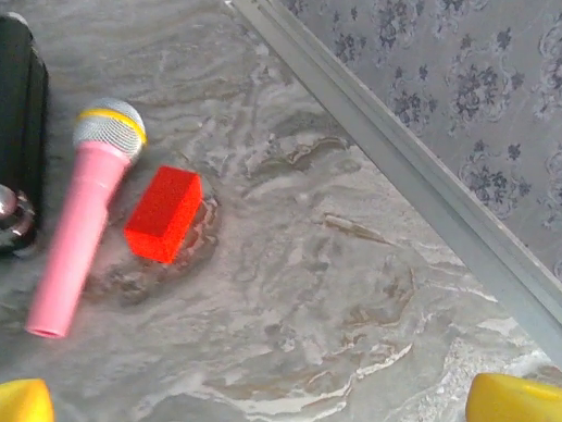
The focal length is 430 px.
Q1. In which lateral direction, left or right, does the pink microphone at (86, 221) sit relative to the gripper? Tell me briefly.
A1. Left.

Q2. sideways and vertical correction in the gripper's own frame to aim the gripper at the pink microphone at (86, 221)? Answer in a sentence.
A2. Shift 0.110 m to the left and 0.035 m down.

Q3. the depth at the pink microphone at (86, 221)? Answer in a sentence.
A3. I'd say 0.274 m.

